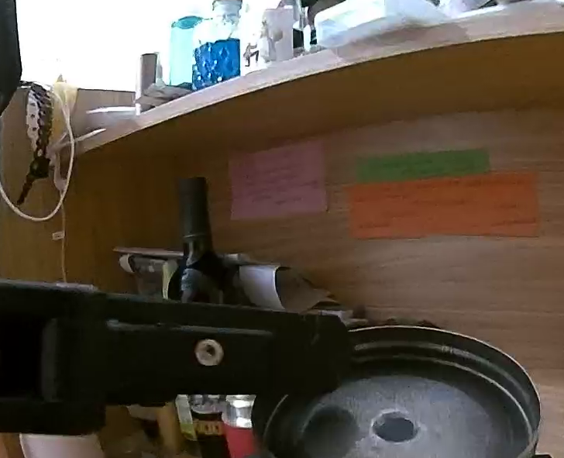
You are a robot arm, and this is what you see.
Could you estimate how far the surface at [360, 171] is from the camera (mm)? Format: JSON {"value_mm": 538}
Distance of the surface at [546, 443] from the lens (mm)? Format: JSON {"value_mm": 391}
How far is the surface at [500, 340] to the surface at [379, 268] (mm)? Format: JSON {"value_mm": 157}
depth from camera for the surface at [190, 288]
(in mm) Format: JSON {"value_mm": 446}
